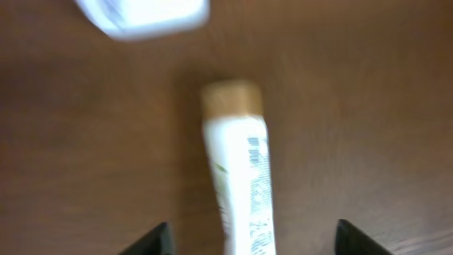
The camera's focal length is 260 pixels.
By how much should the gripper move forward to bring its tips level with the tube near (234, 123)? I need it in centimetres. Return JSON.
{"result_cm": 9.6}

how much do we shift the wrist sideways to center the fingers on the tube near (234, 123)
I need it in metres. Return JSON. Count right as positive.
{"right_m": -0.014}

